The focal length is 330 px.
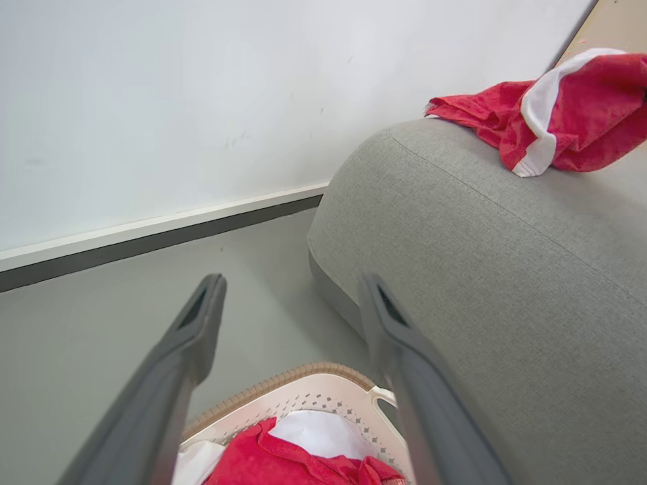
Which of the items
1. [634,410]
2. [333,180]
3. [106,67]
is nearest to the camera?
[634,410]

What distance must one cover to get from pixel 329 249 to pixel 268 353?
19.0 cm

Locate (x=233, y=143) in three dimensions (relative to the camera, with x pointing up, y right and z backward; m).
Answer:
(0.172, -0.157, -0.565)

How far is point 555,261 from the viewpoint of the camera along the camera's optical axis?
0.347 metres

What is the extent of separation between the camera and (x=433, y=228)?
40.3cm

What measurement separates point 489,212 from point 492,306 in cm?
10.2

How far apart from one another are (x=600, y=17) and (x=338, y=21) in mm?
1329

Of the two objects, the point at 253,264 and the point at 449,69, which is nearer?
the point at 253,264

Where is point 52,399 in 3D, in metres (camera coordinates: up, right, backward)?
(-0.190, -0.324, -0.343)

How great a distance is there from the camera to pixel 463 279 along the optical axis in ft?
1.267

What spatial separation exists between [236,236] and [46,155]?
37.2 centimetres

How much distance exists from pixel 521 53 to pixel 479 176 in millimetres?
1063

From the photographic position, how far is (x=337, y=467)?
13.69 inches

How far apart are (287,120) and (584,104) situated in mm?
431

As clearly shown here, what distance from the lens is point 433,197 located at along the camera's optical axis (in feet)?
1.328

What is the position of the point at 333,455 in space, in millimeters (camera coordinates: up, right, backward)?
(-242, 12, -361)

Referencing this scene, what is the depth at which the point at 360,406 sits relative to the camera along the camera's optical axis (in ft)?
1.170

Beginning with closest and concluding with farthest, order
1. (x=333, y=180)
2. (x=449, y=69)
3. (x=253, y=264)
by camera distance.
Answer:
(x=333, y=180), (x=253, y=264), (x=449, y=69)

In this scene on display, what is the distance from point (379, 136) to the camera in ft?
1.547

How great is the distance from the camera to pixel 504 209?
1.236 ft

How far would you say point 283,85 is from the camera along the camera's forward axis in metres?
0.564

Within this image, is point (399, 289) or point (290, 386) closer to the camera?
point (290, 386)

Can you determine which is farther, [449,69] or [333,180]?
[449,69]
